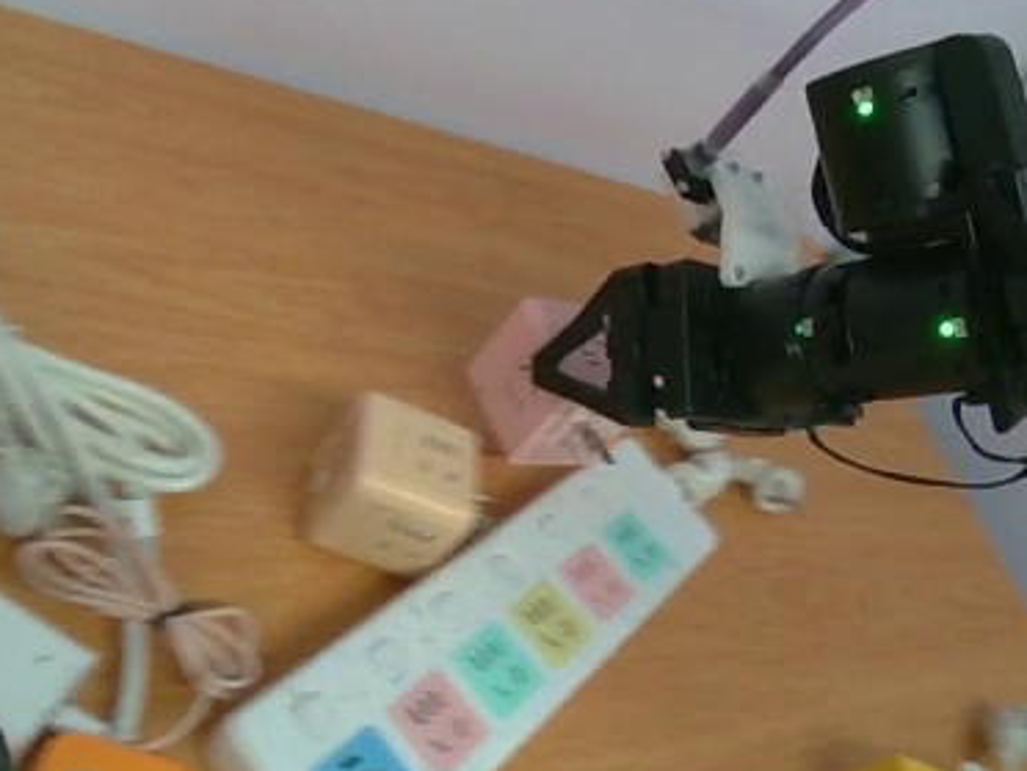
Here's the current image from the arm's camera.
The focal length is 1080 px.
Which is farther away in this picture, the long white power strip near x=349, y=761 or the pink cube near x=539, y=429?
the pink cube
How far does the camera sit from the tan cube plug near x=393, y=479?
44.8 cm
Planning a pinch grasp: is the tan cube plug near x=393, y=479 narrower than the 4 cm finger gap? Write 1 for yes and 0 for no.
0
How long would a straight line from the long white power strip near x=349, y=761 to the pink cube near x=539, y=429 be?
18.7 cm
